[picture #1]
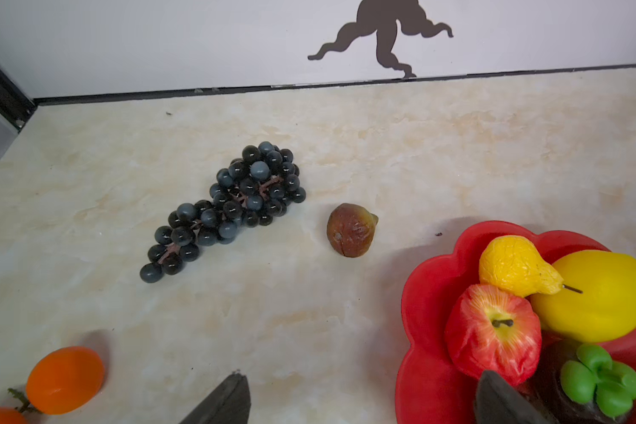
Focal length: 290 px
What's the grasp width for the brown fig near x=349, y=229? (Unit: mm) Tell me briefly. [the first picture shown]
About 47 millimeters, judging by the image.
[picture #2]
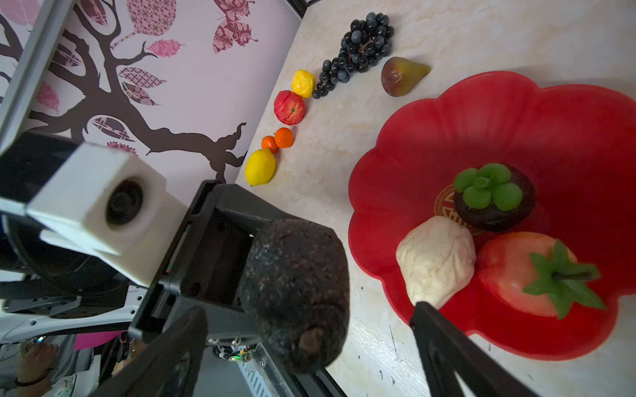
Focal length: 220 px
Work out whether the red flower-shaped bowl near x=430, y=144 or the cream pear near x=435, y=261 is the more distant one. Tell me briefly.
The red flower-shaped bowl, by depth.
